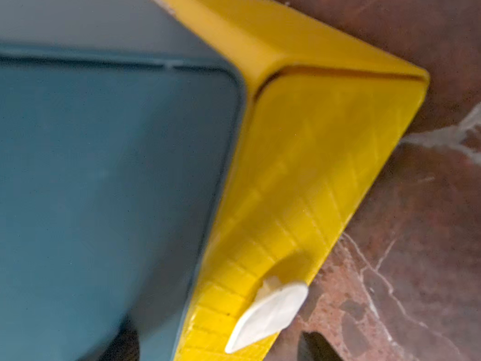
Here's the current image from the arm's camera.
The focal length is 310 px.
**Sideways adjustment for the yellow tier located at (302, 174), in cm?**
The lateral move that lines the hand up with the yellow tier located at (302, 174) is 2.4 centimetres right.

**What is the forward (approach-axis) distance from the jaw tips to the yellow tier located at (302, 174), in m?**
The fingertips would come level with the yellow tier located at (302, 174) after a forward move of 0.018 metres.

